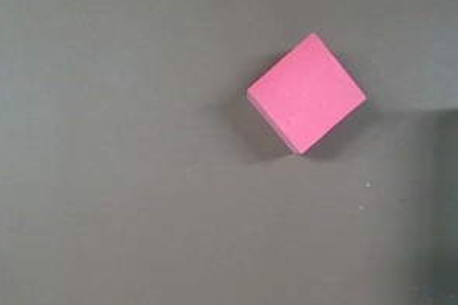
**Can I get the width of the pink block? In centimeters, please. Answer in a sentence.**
It's about 6.3cm across.

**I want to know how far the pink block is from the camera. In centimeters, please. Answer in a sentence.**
The pink block sits about 41.5cm away.

